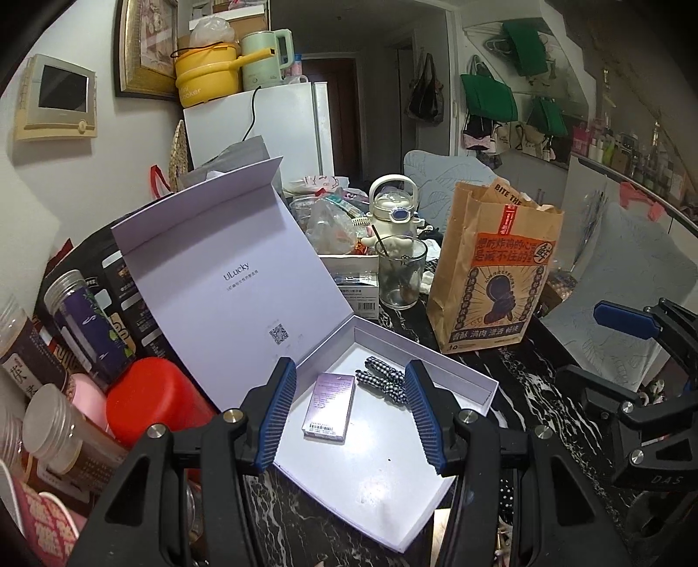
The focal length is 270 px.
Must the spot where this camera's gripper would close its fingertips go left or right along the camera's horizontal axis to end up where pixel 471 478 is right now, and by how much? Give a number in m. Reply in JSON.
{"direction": "right", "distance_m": 0.032}

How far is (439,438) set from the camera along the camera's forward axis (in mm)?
70

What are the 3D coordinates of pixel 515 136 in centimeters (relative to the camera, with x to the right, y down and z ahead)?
(142.7, -134.7, 164.5)

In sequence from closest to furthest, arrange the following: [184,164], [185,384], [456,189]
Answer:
1. [185,384]
2. [456,189]
3. [184,164]

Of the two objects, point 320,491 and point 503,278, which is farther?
point 503,278

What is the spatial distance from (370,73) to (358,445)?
3.824 meters

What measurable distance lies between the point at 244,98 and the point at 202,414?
0.910 metres

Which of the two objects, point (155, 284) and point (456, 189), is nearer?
point (155, 284)

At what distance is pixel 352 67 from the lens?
269.0cm

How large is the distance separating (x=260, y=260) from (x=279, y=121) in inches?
28.07

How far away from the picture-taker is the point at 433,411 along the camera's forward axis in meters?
0.080

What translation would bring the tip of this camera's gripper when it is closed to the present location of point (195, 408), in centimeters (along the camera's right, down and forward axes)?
(-14.1, 7.0, 7.3)

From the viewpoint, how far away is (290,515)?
215 mm

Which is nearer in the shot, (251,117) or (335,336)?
(335,336)

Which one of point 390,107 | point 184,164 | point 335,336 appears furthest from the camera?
point 390,107

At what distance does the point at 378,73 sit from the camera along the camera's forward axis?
2.464m

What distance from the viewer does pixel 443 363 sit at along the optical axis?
31.6cm

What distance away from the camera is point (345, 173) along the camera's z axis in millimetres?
3704

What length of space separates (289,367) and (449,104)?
2085 mm

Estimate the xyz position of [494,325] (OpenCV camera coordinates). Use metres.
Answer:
(0.215, 0.044, 0.349)

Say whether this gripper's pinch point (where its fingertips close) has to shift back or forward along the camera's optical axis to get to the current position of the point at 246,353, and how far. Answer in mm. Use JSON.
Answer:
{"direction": "forward", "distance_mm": 149}

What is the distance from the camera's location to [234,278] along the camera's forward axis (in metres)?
0.290

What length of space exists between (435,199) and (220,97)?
0.791 m

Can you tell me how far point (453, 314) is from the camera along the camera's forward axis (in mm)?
336

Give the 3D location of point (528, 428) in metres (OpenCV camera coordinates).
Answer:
(0.243, 0.178, 0.266)

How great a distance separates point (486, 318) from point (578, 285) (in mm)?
662

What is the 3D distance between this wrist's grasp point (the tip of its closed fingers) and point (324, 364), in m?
0.241
